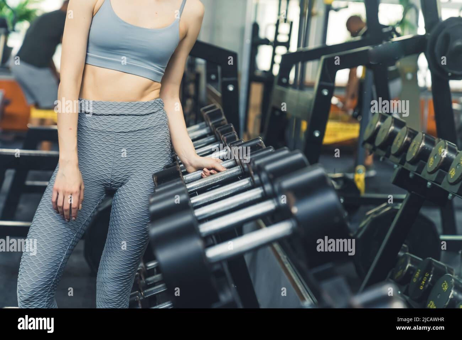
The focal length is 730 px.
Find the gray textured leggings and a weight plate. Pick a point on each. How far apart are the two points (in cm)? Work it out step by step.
Gray textured leggings: pixel (102, 171), depth: about 218.4 cm
Weight plate: pixel (380, 228), depth: about 373.3 cm
Difference in the image plane: about 119.0 cm
Depth difference = 373.3 - 218.4 = 154.9 cm
Straight-line distance = sqrt(difference in the image plane^2 + depth difference^2) = sqrt(119.0^2 + 154.9^2) = 195.3 cm
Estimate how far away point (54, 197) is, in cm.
209.2
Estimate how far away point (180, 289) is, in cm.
169.3
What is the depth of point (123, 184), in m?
2.23
